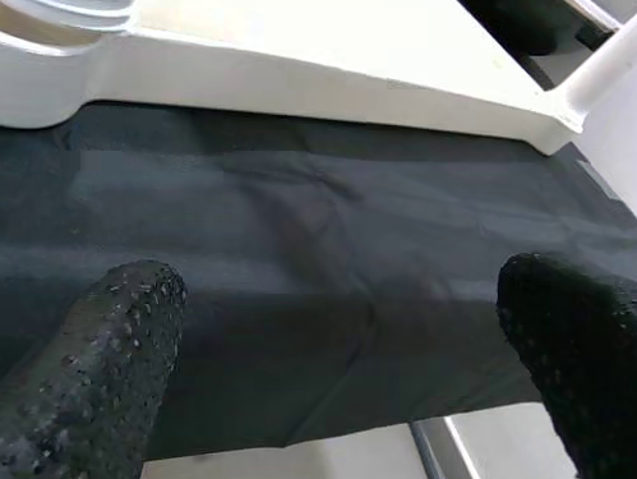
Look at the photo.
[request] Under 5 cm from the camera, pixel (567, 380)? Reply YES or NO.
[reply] NO
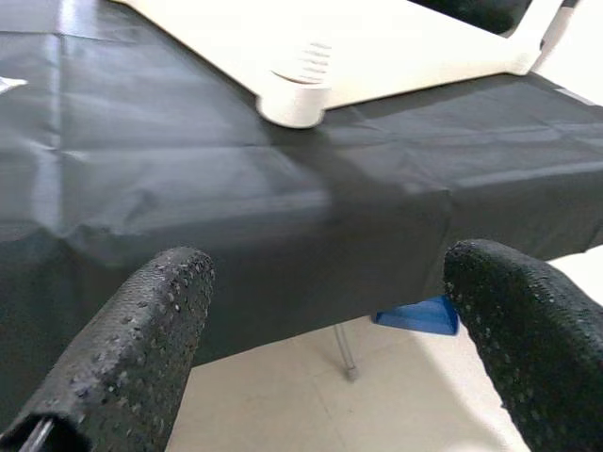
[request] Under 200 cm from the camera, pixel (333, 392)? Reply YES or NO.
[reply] YES
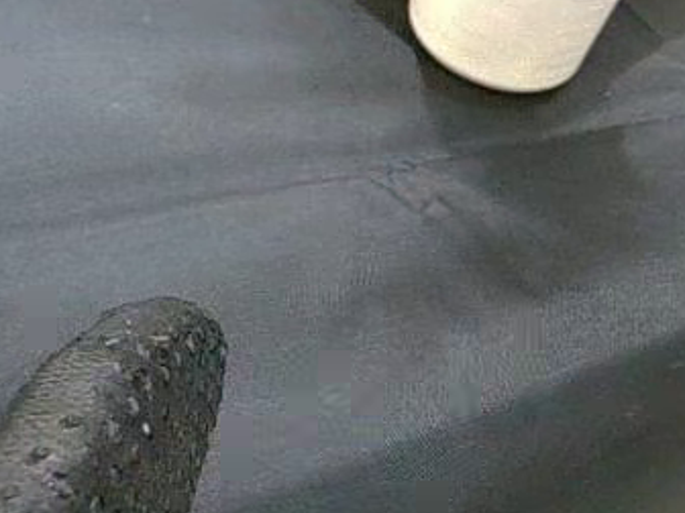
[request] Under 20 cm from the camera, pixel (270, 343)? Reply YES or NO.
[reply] YES
